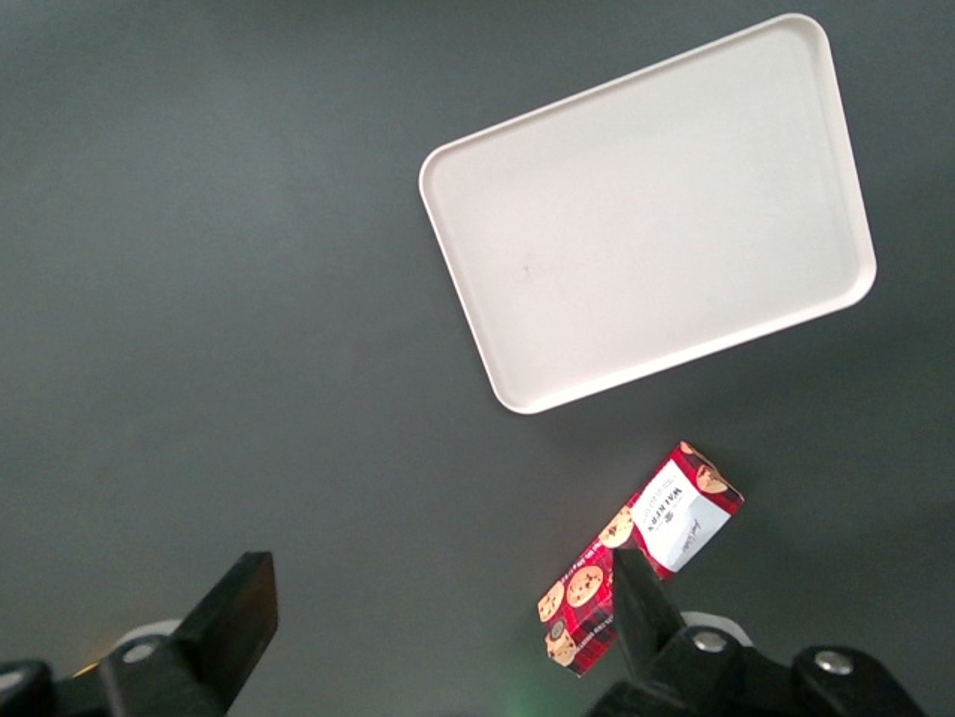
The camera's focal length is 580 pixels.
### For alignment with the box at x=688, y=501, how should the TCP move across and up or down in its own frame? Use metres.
The gripper should go 0.200 metres to the right and 0.127 metres down.

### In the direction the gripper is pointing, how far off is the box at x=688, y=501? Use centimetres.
About 33.9 centimetres, forward only.

